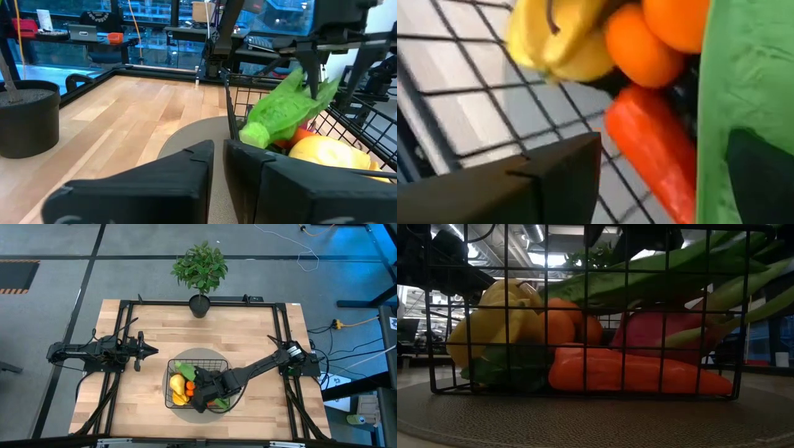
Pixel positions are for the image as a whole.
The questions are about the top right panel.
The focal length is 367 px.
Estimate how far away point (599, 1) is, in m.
0.17
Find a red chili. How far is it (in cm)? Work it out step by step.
Position in the image: (655, 155)
Endpoints: (640, 174), (688, 136)
Size in the image = sqrt((688 - 640)^2 + (174 - 136)^2) = 61 px
Physical size ≈ 3.4 cm
Depth = focal length * physical size / size in the image = 367 * 3.4 / 61 = 20.5 cm
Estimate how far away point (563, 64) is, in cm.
17.6
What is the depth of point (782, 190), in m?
0.07
